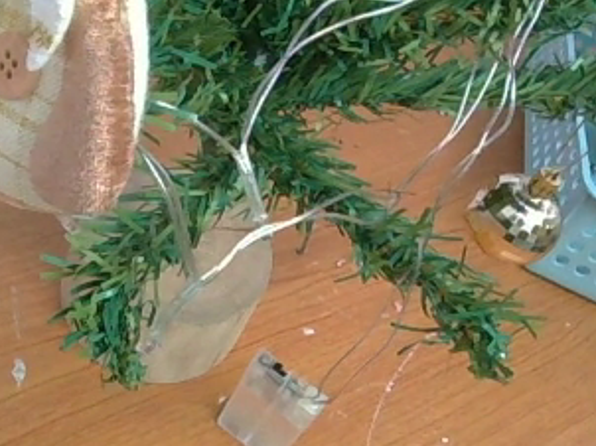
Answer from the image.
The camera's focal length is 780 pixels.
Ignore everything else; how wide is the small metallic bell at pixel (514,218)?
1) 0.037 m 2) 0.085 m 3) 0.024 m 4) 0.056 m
1

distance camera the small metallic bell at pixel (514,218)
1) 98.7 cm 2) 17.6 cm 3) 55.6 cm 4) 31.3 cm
4

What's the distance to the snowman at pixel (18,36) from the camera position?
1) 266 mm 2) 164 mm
2

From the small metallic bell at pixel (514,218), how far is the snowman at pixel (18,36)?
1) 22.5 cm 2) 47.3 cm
1

